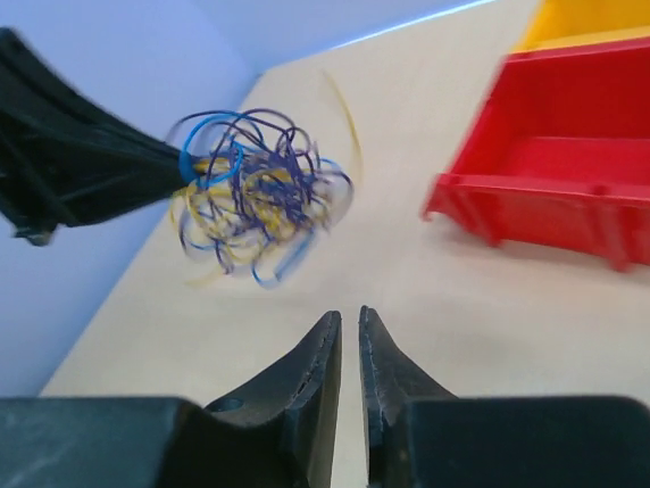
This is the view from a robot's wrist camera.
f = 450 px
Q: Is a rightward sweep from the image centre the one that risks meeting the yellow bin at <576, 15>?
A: yes
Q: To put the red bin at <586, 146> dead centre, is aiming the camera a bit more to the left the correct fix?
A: no
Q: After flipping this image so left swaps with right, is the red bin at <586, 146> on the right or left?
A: left
